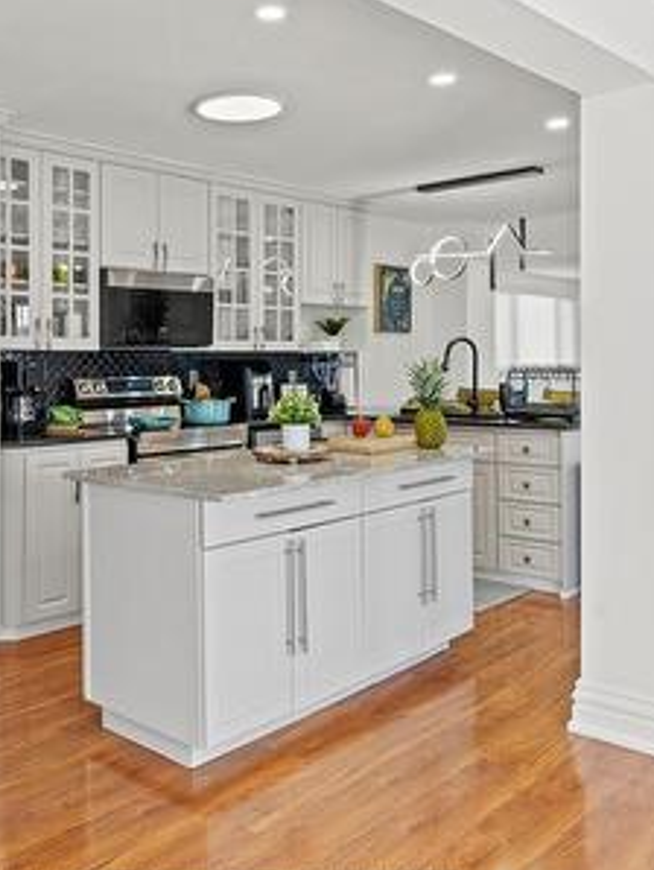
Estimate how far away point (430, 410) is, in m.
3.786
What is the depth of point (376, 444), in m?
3.436
